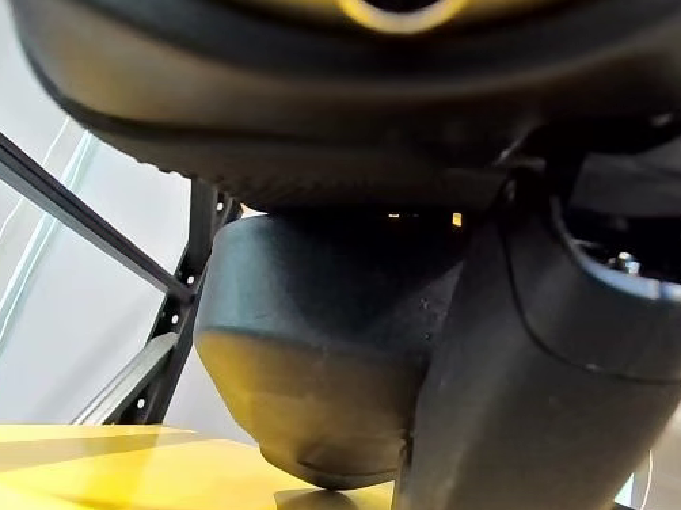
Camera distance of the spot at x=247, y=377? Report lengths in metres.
It's about 0.088 metres away.
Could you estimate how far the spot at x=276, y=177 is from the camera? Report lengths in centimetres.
The spot at x=276, y=177 sits about 6.5 centimetres away.
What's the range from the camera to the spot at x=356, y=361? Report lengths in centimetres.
It's roughly 7.5 centimetres from the lens.
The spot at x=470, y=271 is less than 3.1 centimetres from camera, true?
No.
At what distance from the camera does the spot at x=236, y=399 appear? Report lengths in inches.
Depth: 3.8 inches.
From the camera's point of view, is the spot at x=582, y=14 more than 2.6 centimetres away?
Yes.
